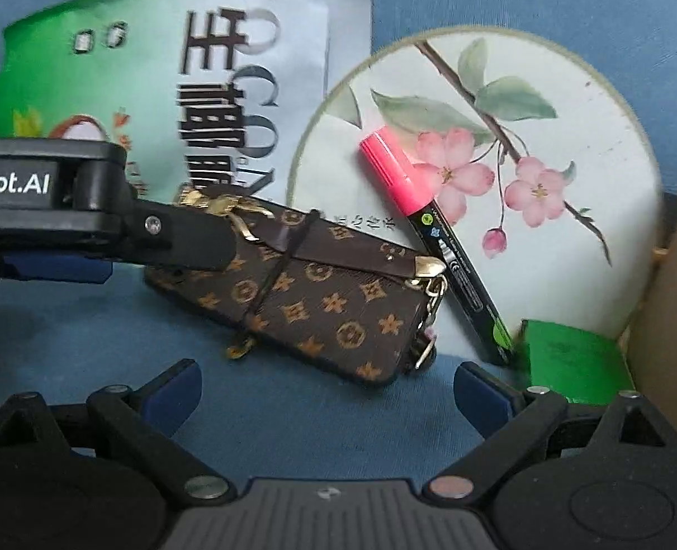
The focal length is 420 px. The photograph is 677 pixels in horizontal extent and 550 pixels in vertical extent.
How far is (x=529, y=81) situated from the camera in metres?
0.15

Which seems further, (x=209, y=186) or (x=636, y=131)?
(x=209, y=186)

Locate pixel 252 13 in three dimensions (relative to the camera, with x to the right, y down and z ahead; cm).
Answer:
(-4.1, -12.6, 16.9)

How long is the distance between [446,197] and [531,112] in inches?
2.21

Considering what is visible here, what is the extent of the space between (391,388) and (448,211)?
0.08 metres

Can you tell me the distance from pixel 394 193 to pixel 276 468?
12.5 cm

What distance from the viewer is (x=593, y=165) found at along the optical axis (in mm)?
154

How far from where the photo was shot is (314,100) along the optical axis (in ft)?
0.62

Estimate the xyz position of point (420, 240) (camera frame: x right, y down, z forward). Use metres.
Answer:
(0.039, -0.016, 0.194)

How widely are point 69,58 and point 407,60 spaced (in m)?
0.20

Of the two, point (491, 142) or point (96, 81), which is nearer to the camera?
point (491, 142)

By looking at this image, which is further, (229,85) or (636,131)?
(229,85)

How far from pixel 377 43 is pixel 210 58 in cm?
8.3

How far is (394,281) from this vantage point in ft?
0.55

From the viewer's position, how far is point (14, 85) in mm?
201

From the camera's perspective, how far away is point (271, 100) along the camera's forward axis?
0.19m

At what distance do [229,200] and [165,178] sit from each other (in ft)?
0.19

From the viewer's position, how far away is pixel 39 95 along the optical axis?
0.20m

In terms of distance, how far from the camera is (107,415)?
73mm

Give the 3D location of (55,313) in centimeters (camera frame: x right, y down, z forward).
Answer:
(-14.6, 2.0, 17.8)

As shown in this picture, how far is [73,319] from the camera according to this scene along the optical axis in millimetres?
176
